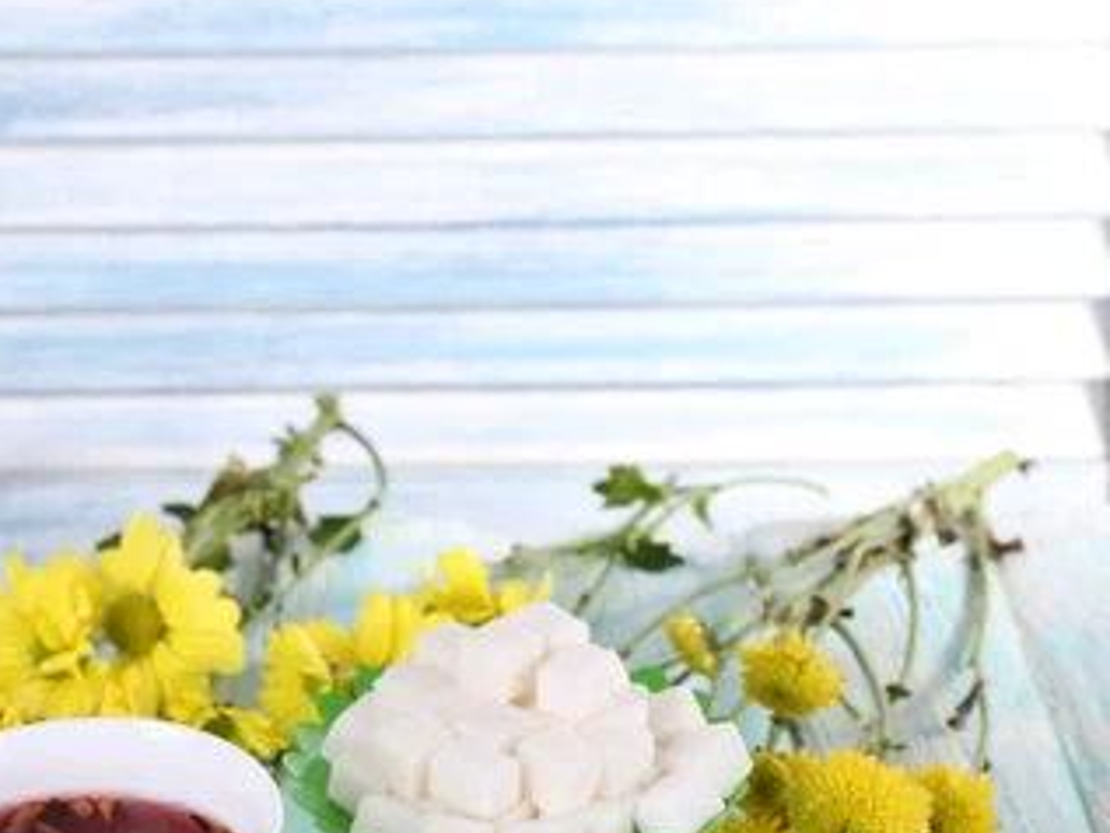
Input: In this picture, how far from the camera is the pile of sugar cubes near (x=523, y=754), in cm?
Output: 80.5 cm
